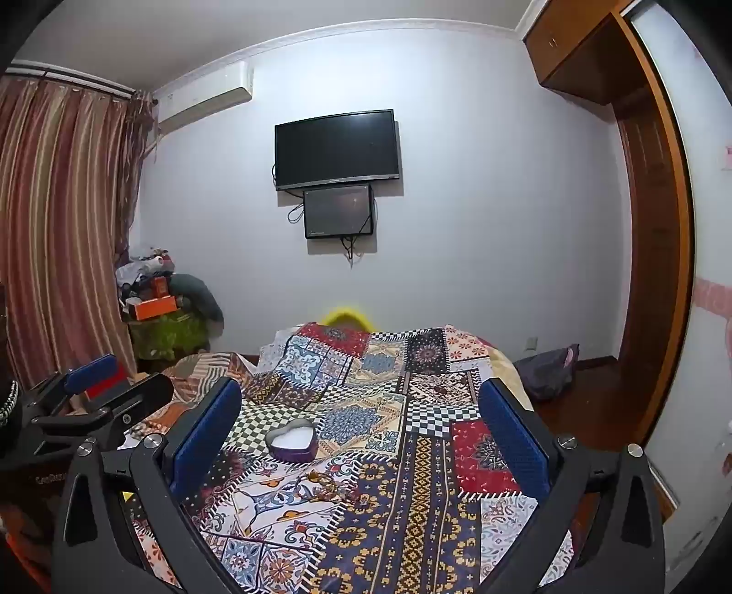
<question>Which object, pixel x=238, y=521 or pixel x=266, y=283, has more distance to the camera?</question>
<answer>Pixel x=266, y=283.</answer>
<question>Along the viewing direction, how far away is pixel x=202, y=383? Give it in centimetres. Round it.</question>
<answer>About 106 centimeters.</answer>
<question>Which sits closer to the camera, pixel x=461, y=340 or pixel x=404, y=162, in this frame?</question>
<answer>Pixel x=461, y=340.</answer>
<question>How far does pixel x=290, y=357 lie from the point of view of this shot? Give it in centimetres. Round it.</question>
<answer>About 83 centimeters.</answer>
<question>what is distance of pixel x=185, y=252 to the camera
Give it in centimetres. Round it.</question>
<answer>About 180 centimeters.</answer>
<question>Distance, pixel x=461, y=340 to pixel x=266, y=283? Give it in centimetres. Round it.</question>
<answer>About 130 centimeters.</answer>
